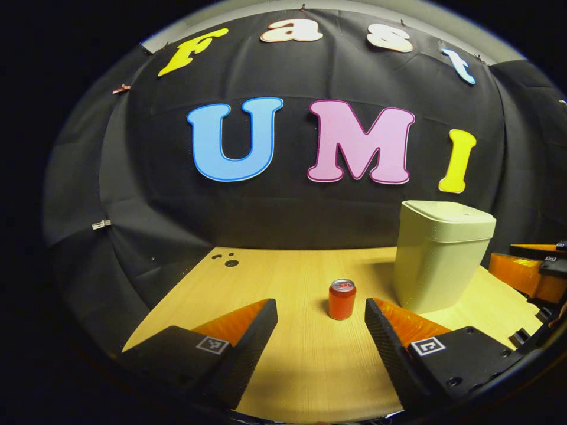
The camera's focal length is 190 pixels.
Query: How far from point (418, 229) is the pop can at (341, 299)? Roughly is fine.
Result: Roughly 237 mm in a straight line.
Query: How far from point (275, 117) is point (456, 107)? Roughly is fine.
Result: Roughly 668 mm in a straight line.
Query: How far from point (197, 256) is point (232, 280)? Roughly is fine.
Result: Roughly 329 mm in a straight line.
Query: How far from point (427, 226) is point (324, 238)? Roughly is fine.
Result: Roughly 454 mm in a straight line.
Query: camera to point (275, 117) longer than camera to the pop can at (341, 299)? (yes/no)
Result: Yes
